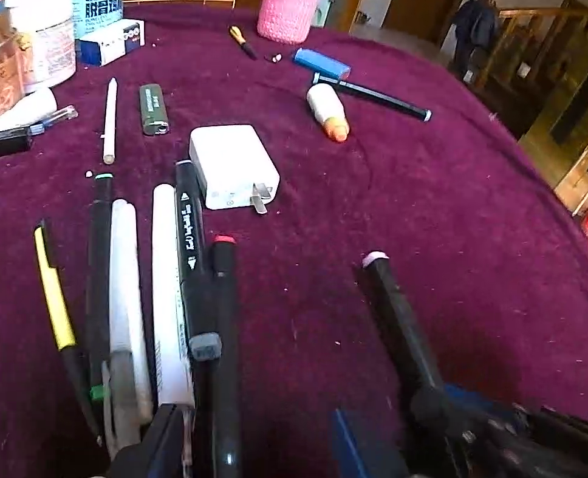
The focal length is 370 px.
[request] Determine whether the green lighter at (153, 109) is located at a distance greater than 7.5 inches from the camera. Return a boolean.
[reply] True
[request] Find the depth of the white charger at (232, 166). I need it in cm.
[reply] 22.8 centimeters
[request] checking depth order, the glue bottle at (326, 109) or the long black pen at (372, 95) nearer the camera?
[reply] The glue bottle
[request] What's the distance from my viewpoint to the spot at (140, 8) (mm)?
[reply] 501 millimeters
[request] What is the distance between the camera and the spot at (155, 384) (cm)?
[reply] 14.0 centimeters
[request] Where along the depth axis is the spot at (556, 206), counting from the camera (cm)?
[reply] 40.2 centimeters
